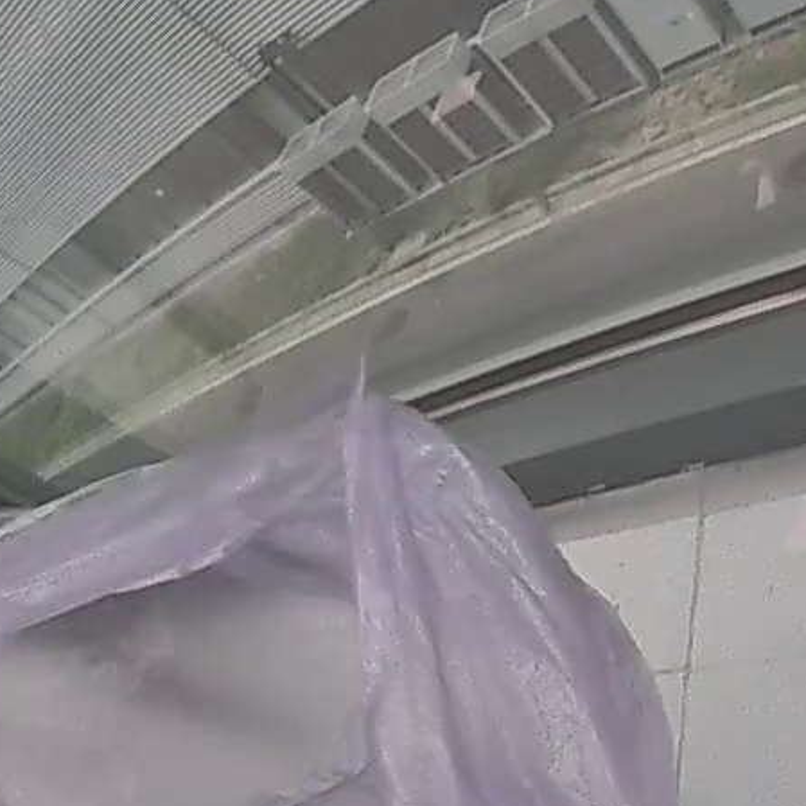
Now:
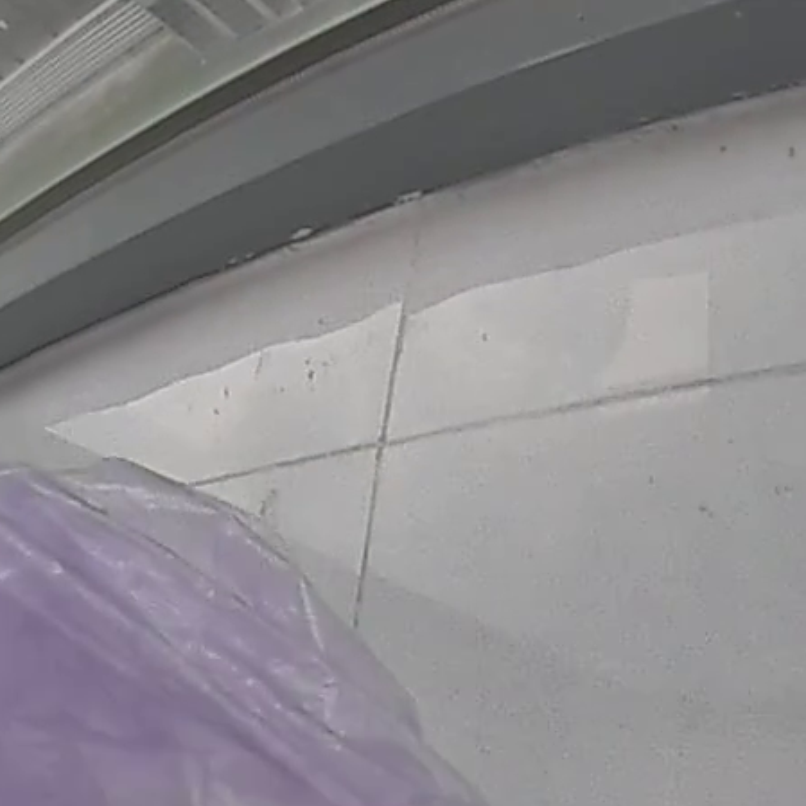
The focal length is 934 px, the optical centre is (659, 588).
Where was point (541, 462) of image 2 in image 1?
out of view
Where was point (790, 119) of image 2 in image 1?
out of view
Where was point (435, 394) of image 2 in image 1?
[728, 630]
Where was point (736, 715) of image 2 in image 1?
out of view
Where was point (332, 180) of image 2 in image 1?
[627, 448]
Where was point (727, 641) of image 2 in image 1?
out of view
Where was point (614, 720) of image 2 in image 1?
out of view
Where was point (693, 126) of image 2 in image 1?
out of view
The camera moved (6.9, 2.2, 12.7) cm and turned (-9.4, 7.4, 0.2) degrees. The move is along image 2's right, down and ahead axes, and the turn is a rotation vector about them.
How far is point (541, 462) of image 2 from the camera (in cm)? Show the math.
Match in image 1: out of view, so can't triangulate
Estimated depth: about 36.9 cm
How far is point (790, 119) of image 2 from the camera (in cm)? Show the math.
Match in image 1: out of view, so can't triangulate
Estimated depth: about 36.4 cm
